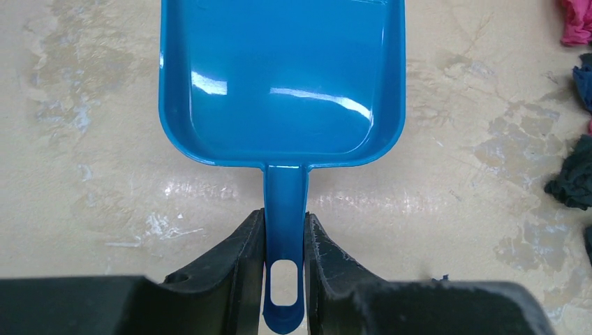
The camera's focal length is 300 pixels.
Operator: I need to know which of the blue dustpan at [283, 77] and pixel [405, 178] is farther from the camera. Answer in JSON.
Robot: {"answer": "pixel [405, 178]"}
Operator: Estimate how far from the lens pixel [361, 178] is. Use cm. Answer in JSON.
Robot: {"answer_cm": 24.5}
Operator: Is the gap between the camera and pixel [290, 54] smaller than 31cm? Answer in JSON.
Robot: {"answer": true}
Operator: Compute the depth of pixel [557, 248] in camera coordinates. Use cm. Answer in JSON.
Robot: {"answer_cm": 24.4}
